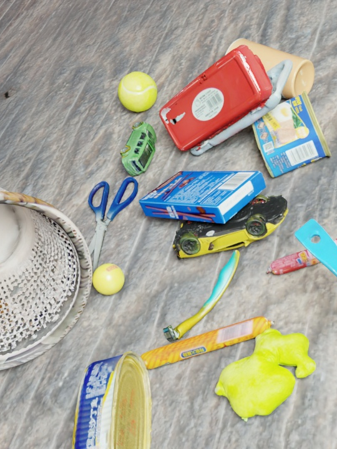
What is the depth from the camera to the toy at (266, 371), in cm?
57.9
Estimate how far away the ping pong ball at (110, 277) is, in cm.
73.2
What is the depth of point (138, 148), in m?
0.858
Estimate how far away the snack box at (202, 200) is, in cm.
73.8
